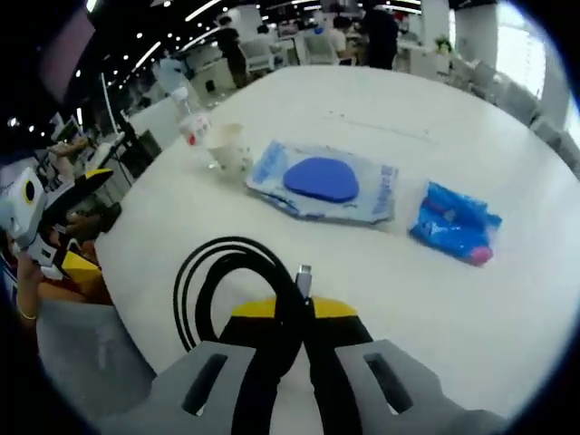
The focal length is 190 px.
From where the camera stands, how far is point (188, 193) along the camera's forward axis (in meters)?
0.332

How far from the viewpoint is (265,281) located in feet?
0.685

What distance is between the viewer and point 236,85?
110.72 inches

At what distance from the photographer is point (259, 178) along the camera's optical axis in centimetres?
28.6

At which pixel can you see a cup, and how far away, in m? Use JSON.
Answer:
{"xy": [227, 147], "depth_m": 0.259}

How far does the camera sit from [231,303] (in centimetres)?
19.9

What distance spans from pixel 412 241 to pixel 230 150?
0.279m

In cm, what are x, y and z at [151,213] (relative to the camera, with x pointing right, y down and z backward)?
(-30.2, -0.1, -32.7)

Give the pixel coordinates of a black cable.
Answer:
(231, 294)

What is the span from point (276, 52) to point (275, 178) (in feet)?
9.450

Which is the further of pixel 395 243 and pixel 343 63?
pixel 343 63

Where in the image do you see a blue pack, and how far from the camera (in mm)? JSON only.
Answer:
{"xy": [329, 181], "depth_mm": 262}

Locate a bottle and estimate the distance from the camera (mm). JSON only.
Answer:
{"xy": [188, 122], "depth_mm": 274}

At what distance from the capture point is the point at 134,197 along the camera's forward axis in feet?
1.276

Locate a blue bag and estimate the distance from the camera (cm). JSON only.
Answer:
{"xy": [453, 225], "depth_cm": 18.0}

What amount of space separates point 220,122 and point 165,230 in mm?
370

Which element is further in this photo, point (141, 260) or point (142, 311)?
point (141, 260)

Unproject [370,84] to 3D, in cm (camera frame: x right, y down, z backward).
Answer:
(25.7, -43.7, -50.3)

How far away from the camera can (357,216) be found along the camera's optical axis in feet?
0.746

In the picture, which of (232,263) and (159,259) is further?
(159,259)

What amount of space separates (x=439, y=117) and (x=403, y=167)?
277mm

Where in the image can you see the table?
(471,308)

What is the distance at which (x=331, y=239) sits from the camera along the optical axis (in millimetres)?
224
